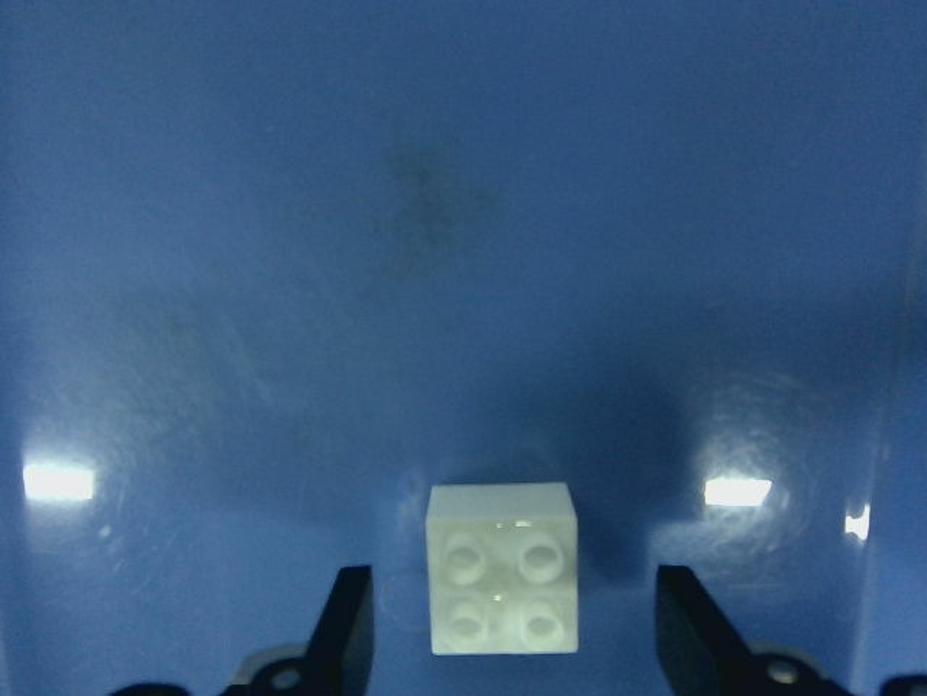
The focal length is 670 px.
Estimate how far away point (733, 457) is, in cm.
16.5
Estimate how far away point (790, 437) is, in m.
0.164
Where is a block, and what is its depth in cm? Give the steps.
Location: (500, 540)
Edge pixels: (501, 485), (503, 653)
Span in pixels = sqrt((503 - 501)^2 + (653 - 485)^2) = 168 px
Actual span: about 3.7 cm
Distance = focal length * actual span / span in pixels = 670 * 3.7 / 168 = 14.8 cm
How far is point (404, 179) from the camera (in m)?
0.155
